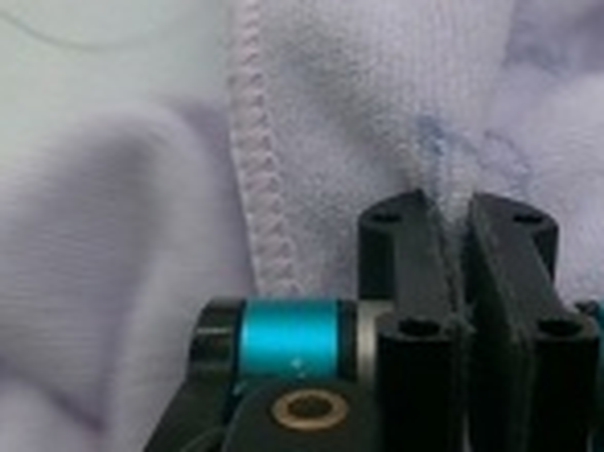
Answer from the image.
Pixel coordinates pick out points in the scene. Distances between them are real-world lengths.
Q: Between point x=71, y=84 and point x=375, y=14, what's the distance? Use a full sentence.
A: From point x=71, y=84 to point x=375, y=14 it is 7 cm.
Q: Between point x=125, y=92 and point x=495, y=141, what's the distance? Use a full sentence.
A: From point x=125, y=92 to point x=495, y=141 it is 8 cm.
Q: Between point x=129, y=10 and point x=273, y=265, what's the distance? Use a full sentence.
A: From point x=129, y=10 to point x=273, y=265 it is 9 cm.
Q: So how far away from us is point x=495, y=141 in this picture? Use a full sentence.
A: Point x=495, y=141 appears at a camera distance of 16 cm.
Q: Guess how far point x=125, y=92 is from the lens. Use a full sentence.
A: From where the picture was taken, point x=125, y=92 is about 18 cm away.
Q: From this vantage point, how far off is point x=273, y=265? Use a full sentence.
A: Relative to the camera, point x=273, y=265 sits at a depth of 13 cm.
